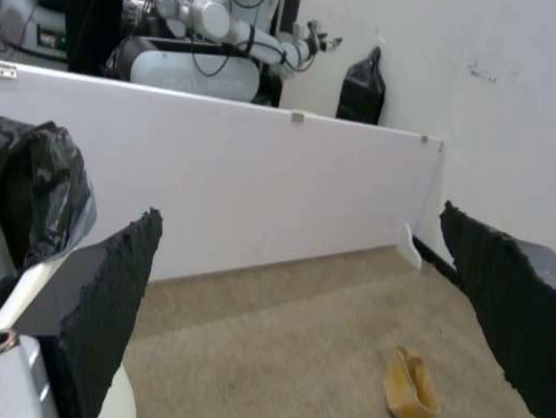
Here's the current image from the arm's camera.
Query: Tell me how far into the scene the surface at column 312, row 195 sits, measured from the camera.
[A] 2298 mm [B] 1190 mm
Result: [B] 1190 mm
Query: What's the z-distance of the surface at column 1, row 16 from the camera?
[A] 9515 mm [B] 4538 mm [C] 2164 mm
Result: [C] 2164 mm
Query: What's the 3D distance the surface at column 1, row 16 to the surface at column 352, row 305?
[A] 9520 mm [B] 2489 mm [C] 3892 mm [D] 6087 mm
Result: [B] 2489 mm
